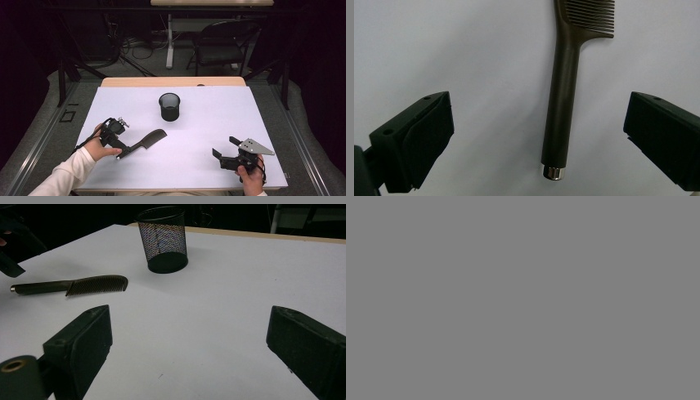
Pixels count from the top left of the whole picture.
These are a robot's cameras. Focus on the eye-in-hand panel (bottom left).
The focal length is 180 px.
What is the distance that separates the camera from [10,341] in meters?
0.250

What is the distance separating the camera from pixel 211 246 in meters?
0.411

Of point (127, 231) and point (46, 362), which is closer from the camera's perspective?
point (46, 362)

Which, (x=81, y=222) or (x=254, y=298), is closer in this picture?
(x=254, y=298)

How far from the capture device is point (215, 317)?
237 mm

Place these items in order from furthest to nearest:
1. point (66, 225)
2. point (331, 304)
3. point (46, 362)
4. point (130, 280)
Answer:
point (66, 225)
point (130, 280)
point (331, 304)
point (46, 362)

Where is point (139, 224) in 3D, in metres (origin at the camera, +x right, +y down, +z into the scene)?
(-0.055, -0.129, 0.299)

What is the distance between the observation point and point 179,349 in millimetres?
205

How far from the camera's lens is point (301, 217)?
4.367 ft

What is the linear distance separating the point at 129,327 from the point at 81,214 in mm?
1347

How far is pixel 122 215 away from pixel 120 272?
146.7cm

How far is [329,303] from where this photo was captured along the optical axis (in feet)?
0.751

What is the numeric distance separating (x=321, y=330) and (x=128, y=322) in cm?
21.9

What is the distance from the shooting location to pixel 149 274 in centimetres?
34.7

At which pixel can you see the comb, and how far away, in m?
(76, 286), 0.330 m

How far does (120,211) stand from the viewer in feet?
5.188

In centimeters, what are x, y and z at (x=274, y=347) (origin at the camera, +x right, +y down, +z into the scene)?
(5.2, 2.3, 9.2)

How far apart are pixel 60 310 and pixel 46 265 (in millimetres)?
228
